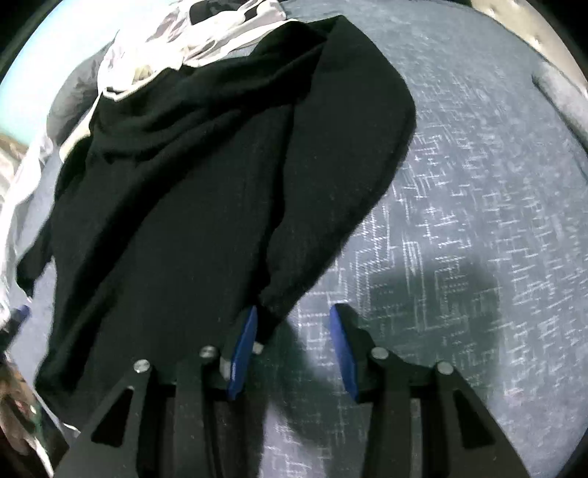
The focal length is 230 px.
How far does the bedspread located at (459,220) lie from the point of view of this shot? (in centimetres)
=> Around 10.5 centimetres.
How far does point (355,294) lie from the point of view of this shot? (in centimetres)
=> Around 11.3 centimetres.
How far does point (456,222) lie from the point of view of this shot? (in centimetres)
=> Around 10.6 centimetres.
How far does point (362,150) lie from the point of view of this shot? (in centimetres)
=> Around 12.0 centimetres.
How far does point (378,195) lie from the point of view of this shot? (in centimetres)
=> Around 12.3 centimetres.
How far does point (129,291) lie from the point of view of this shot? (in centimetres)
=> Around 15.1 centimetres.
